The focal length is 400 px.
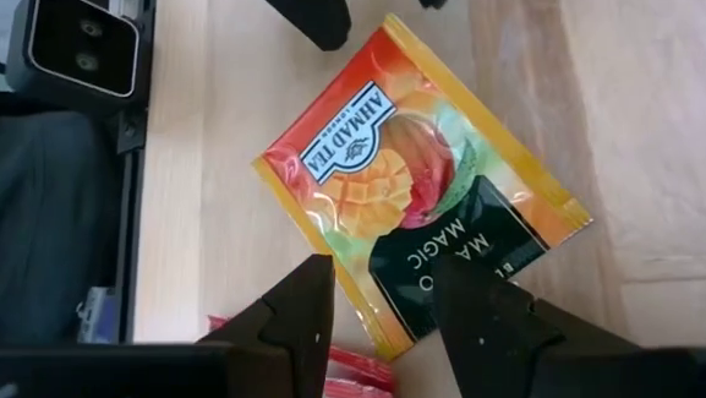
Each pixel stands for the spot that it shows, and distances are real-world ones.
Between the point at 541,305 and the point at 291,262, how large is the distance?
0.084 meters

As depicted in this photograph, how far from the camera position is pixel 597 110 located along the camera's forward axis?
0.097 m

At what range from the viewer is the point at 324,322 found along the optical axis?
3.39 inches

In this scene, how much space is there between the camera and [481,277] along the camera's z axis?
8.7cm

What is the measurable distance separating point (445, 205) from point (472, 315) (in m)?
0.041

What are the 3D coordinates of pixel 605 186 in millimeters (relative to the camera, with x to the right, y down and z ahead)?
(60, -3, 94)

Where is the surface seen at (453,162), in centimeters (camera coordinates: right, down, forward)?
(2.9, -1.1, 11.6)

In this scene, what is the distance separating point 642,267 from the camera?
0.089 meters

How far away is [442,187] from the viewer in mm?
117

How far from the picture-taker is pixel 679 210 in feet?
0.285

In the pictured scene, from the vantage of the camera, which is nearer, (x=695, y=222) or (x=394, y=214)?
(x=695, y=222)

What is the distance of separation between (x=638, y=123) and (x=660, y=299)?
40 millimetres

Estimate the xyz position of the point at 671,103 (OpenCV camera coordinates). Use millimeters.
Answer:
(72, -22, 90)

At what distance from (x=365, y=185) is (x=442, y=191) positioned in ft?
0.082

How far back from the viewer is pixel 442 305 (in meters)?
0.099

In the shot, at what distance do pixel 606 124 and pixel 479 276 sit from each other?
0.049m

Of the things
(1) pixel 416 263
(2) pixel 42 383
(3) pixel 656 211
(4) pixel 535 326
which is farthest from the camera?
(1) pixel 416 263

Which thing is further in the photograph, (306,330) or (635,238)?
(635,238)

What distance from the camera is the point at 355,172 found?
0.130 metres

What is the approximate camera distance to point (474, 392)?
0.273ft

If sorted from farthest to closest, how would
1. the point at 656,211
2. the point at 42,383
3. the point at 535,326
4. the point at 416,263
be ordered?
the point at 416,263 → the point at 656,211 → the point at 535,326 → the point at 42,383

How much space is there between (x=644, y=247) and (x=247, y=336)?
0.284ft

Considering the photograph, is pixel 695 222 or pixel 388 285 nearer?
pixel 695 222
